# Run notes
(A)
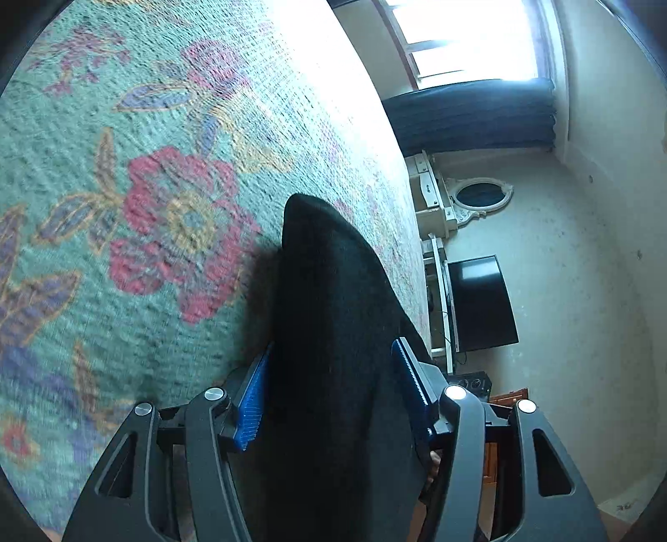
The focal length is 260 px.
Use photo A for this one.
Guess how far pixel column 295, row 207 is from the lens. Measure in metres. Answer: 0.125 metres
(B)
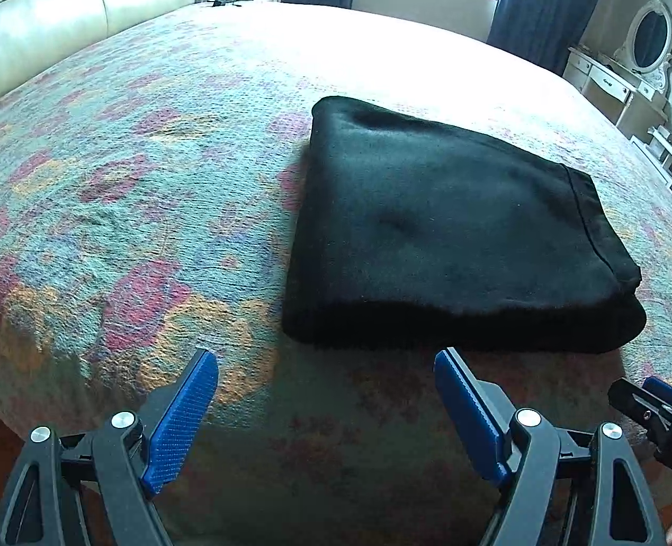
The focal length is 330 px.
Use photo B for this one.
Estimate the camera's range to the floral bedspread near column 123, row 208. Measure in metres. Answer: 0.216 metres
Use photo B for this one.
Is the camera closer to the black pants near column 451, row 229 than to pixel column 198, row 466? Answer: No
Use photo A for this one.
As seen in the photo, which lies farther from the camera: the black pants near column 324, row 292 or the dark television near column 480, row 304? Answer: The dark television
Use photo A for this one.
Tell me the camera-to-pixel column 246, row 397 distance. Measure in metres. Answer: 0.078 metres
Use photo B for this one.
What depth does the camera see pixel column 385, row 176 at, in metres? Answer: 0.203 metres
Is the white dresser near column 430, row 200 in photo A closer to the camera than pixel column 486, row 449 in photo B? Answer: No
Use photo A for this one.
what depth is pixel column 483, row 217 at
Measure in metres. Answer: 2.648 metres
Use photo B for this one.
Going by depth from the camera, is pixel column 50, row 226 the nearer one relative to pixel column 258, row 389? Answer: No
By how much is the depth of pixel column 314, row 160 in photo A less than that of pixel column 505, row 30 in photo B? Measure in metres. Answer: 1.894 metres
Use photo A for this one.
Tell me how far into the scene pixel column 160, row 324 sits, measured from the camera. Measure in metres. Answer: 0.073 metres
